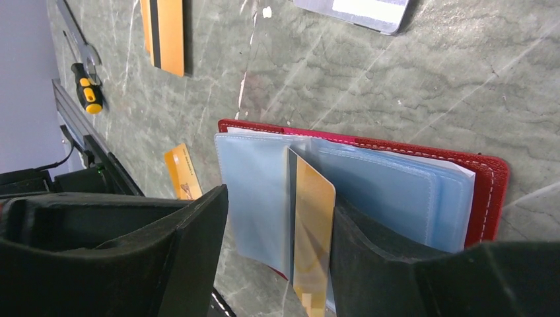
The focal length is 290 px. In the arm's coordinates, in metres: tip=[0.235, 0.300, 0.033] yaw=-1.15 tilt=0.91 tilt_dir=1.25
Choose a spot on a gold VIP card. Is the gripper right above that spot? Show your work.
Gold VIP card: pixel (312, 189)
Going straight down, the gripper lands at: (288, 187)
Error right in the image ~ 0.022 m
Error up in the image ~ 0.009 m
Image right, in the arm's axes = (cos(yaw), sin(yaw)) = (cos(-1.15), sin(-1.15)) = (0.408, -0.913)
Image up, in the arm's axes = (-sin(yaw), cos(yaw)) = (0.913, 0.408)
Move = error right * image right + error up * image up = 0.022 * (0.408, -0.913) + 0.009 * (0.913, 0.408) = (0.017, -0.016) m
New position = tip + move = (0.235, 0.300) + (0.017, -0.016) = (0.252, 0.284) m
Distance to move = sqrt(0.017**2 + (-0.016)**2) = 0.023 m
Lined up (within 0.02 m)? 0.023 >= 0.02, so no
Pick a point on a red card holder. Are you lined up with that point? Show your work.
Red card holder: pixel (490, 168)
Going straight down, the gripper lands at: (288, 187)
Error right in the image ~ 0.085 m
Error up in the image ~ 0.029 m
Image right, in the arm's axes = (cos(yaw), sin(yaw)) = (cos(-1.15), sin(-1.15)) = (0.408, -0.913)
Image up, in the arm's axes = (-sin(yaw), cos(yaw)) = (0.913, 0.408)
Move = error right * image right + error up * image up = 0.085 * (0.408, -0.913) + 0.029 * (0.913, 0.408) = (0.061, -0.066) m
New position = tip + move = (0.235, 0.300) + (0.061, -0.066) = (0.296, 0.234) m
Distance to move = sqrt(0.061**2 + (-0.066)**2) = 0.090 m
Lined up (within 0.02 m)? 0.090 >= 0.02, so no
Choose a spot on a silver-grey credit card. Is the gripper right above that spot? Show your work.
Silver-grey credit card: pixel (378, 14)
Going straight down, the gripper lands at: (288, 187)
Error right in the image ~ 0.040 m
Error up in the image ~ 0.082 m
Image right, in the arm's axes = (cos(yaw), sin(yaw)) = (cos(-1.15), sin(-1.15)) = (0.408, -0.913)
Image up, in the arm's axes = (-sin(yaw), cos(yaw)) = (0.913, 0.408)
Move = error right * image right + error up * image up = 0.040 * (0.408, -0.913) + 0.082 * (0.913, 0.408) = (0.091, -0.003) m
New position = tip + move = (0.235, 0.300) + (0.091, -0.003) = (0.326, 0.297) m
Distance to move = sqrt(0.091**2 + (-0.003)**2) = 0.091 m
Lined up (within 0.02 m)? 0.091 >= 0.02, so no
